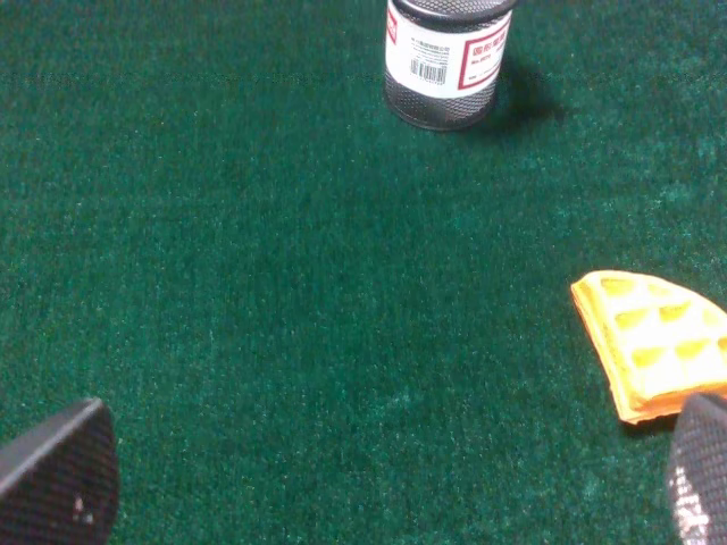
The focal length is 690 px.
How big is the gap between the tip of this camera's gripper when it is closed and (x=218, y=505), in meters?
0.25

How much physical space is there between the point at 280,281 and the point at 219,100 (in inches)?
6.31

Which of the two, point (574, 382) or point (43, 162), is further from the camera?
point (43, 162)

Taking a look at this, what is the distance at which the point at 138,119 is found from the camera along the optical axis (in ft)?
1.59

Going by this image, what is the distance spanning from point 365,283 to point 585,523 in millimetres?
177

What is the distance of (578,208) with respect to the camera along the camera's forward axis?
0.45 meters

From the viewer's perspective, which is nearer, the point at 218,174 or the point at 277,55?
the point at 218,174

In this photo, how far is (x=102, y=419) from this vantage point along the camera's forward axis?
118 mm

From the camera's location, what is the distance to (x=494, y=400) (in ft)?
1.24

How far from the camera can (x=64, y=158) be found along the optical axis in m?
0.46

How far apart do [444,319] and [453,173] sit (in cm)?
11.3

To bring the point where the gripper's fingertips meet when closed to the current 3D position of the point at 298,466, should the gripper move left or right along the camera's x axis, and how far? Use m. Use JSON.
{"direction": "left", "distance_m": 0.040}

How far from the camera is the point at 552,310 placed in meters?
0.41

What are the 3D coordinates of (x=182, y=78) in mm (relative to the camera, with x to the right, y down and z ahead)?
(-137, -144, 506)

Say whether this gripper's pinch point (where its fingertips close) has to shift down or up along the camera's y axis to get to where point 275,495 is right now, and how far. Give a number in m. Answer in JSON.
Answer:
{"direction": "down", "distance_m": 0.080}

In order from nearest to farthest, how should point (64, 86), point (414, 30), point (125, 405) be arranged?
point (125, 405)
point (414, 30)
point (64, 86)

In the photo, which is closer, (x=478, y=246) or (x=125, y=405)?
(x=125, y=405)

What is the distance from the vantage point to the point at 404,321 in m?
0.40

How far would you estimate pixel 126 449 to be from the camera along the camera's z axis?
361 millimetres

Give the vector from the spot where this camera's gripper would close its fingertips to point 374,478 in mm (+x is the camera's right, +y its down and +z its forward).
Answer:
(-1, 73, 231)

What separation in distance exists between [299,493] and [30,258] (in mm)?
221

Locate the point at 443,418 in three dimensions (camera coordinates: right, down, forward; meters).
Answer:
(0.040, 0.076, 0.372)

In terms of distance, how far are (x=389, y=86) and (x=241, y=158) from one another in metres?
0.11

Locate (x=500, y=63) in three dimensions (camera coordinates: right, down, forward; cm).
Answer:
(8.8, -14.5, 47.0)

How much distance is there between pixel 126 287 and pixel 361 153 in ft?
0.58

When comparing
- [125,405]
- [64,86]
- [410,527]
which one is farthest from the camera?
[64,86]

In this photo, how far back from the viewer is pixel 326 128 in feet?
1.58
